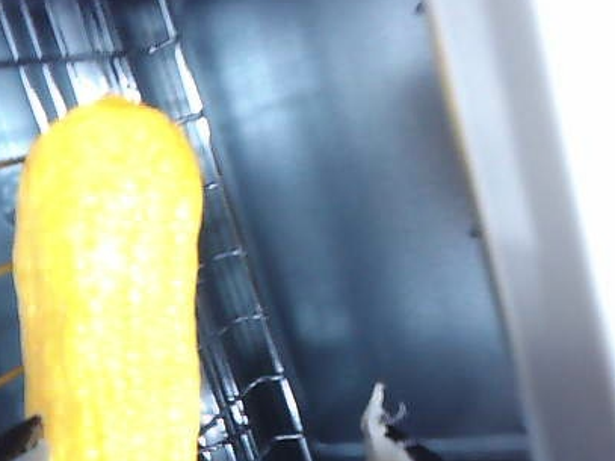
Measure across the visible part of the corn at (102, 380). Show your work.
Actual span ≈ 3.9 cm
Opposite edges: (24, 380), (200, 380)
Apparent span = 200 - 24 = 176 px
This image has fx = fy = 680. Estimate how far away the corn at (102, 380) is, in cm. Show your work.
Depth = focal length · actual span / apparent span = 680 · 3.9 / 176 = 15.1 cm
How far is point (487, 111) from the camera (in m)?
0.104
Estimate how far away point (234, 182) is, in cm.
31.6
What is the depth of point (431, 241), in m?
0.290
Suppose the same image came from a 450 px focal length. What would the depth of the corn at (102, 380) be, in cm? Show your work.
Depth = focal length · actual span / apparent span = 450 · 3.9 / 176 = 10.0 cm
